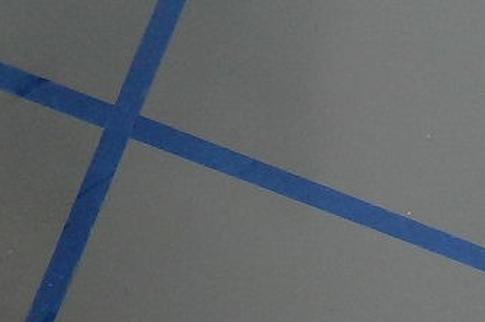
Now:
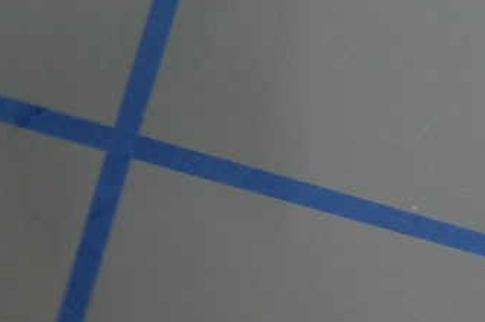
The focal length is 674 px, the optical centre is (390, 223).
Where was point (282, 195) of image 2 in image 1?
[277, 188]
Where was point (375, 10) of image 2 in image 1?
[387, 12]
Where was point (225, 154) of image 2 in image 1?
[224, 142]
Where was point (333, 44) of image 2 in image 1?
[342, 41]
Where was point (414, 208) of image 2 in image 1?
[409, 213]
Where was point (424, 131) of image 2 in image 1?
[426, 137]
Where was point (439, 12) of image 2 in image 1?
[451, 19]
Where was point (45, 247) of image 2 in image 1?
[34, 218]
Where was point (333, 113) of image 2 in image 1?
[336, 111]
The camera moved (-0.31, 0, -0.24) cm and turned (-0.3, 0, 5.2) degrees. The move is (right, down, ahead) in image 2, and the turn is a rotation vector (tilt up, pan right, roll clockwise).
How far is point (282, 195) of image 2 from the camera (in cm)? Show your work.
In image 1: (277, 188)
Lens distortion: small
Without the rotation = (277, 188) rotated by (0.3, 0, -5.2) degrees = (274, 195)
Disparity in x = 274 - 282 = -8 px, too small to triangulate
Depth by eye ≈ 28.7 cm
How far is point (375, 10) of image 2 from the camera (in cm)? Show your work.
In image 1: (387, 12)
Lens distortion: small
Without the rotation = (387, 12) rotated by (0.3, 0, -5.2) degrees = (368, 9)
Disparity in x = 368 - 375 = -7 px, too small to triangulate
Depth by eye ≈ 29.9 cm
